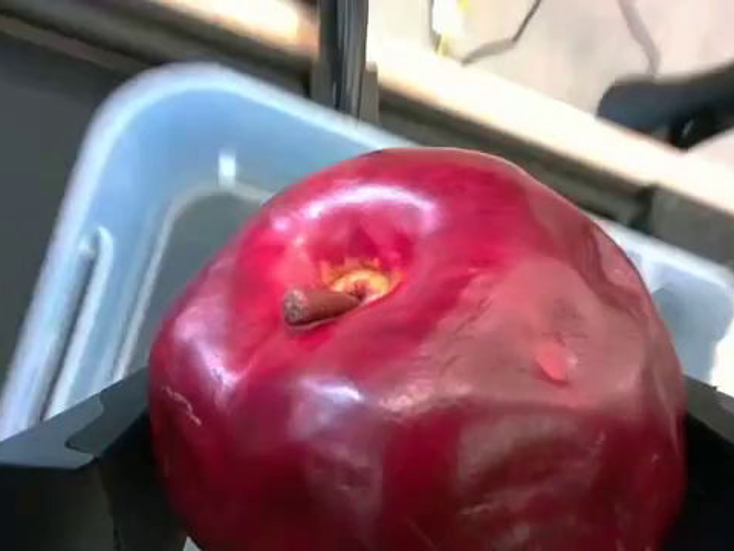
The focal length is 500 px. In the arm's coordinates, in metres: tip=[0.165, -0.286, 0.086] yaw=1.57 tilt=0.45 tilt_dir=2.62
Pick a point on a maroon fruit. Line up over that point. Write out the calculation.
Maroon fruit: at (418, 352)
Spot straight below the gripper: (406, 362)
Error right in the image: about -0.015 m, after correcting for the viewing angle (in raw pixels, the point is right of the landing spot)
Error up in the image: about 0.008 m
Image right, in the arm's axes = (cos(yaw), sin(yaw)) = (cos(1.57), sin(1.57)) = (0.001, 1.000)
Image up, in the arm's axes = (-sin(yaw), cos(yaw)) = (-1.000, 0.001)
Move = error right * image right + error up * image up = -0.015 * (0.001, 1.000) + 0.008 * (-1.000, 0.001) = (-0.008, -0.015) m
Target = tip + move = (0.165, -0.286) + (-0.008, -0.015) = (0.157, -0.301) m
Distance to move = sqrt((-0.008)^2 + (-0.015)^2) = 0.017 m
Lined up already (within 0.02 m)? 0.017 < 0.02, so yes
